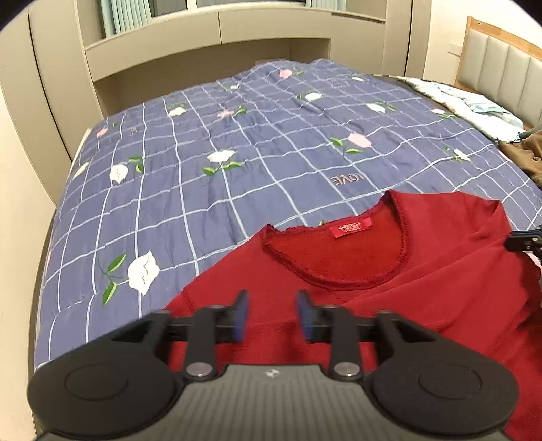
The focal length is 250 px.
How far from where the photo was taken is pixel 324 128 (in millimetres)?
459

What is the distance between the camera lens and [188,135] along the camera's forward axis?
1.498 feet

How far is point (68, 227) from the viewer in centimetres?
30.2

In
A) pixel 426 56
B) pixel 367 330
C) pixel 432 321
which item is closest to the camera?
pixel 367 330

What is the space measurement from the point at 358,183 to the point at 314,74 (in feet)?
1.853

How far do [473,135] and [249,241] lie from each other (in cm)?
60.9

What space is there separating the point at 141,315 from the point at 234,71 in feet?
4.989

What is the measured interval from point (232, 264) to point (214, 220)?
81mm

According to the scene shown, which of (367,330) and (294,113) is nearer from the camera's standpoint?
(367,330)

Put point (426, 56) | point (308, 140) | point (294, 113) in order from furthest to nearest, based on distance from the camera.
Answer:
point (426, 56)
point (294, 113)
point (308, 140)

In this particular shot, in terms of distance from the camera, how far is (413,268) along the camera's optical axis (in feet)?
0.751

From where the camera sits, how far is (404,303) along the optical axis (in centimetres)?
19.8

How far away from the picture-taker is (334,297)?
20.9cm

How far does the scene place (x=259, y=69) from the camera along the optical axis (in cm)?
74.0

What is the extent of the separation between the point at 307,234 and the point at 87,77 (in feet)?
4.313

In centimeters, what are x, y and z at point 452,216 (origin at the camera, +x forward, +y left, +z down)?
(26.1, -22.9, -2.3)

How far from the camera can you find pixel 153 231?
28.5 cm

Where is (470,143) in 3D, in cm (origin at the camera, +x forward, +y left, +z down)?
(42.2, -45.8, -21.4)

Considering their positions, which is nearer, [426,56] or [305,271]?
[305,271]

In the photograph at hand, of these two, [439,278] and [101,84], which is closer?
[439,278]

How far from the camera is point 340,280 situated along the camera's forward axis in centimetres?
21.8

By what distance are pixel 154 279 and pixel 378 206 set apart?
0.909 feet

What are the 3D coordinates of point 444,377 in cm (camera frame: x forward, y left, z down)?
(4.7, -4.6, 3.8)
